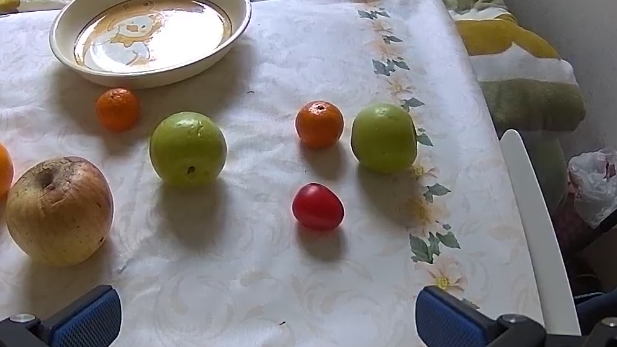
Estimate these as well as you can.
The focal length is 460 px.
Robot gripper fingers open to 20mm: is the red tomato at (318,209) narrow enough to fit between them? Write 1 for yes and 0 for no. 0
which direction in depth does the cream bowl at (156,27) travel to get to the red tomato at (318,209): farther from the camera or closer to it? closer
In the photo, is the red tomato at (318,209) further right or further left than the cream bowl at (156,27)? right
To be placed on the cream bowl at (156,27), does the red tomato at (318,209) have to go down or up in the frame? up
